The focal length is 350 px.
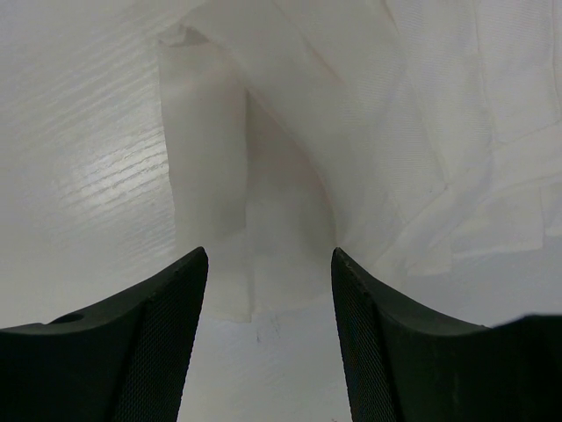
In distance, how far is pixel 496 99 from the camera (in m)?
0.20

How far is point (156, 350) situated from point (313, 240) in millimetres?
136

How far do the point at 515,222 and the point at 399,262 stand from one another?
81 mm

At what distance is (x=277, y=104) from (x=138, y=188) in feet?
0.29

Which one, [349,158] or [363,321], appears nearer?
[363,321]

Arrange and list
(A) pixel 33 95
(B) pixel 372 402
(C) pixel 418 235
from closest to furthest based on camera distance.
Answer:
(B) pixel 372 402
(A) pixel 33 95
(C) pixel 418 235

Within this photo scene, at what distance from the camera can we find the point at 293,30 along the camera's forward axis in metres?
0.17

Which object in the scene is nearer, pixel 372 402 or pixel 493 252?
pixel 372 402

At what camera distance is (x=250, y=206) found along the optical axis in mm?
201

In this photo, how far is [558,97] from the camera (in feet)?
0.65

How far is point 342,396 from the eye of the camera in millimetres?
259

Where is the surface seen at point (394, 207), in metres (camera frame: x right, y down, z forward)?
(0.071, -0.004, 0.214)

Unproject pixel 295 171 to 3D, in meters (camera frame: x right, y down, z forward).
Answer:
(0.008, -0.024, 0.198)

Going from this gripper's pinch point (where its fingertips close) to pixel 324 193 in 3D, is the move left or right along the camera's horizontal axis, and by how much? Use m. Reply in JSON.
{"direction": "right", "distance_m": 0.032}

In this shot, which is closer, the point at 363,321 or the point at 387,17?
the point at 363,321

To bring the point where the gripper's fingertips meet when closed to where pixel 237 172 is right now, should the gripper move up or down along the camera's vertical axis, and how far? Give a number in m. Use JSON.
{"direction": "up", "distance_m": 0.040}

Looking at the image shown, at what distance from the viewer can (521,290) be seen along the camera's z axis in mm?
246

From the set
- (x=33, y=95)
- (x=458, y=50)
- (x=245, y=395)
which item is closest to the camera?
(x=33, y=95)

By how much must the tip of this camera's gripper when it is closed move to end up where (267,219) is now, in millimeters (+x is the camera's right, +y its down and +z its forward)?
(-2, -14, 55)

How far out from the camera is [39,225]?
0.19 m

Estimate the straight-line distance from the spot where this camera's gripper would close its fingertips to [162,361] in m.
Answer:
0.07

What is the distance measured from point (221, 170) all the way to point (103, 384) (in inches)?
5.49

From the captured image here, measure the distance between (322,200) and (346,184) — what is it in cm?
1.7

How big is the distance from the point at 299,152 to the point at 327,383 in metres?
0.17

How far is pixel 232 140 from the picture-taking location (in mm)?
187

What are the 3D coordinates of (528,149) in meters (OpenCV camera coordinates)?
(0.150, -0.040, 0.207)

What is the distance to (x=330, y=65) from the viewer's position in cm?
18.2
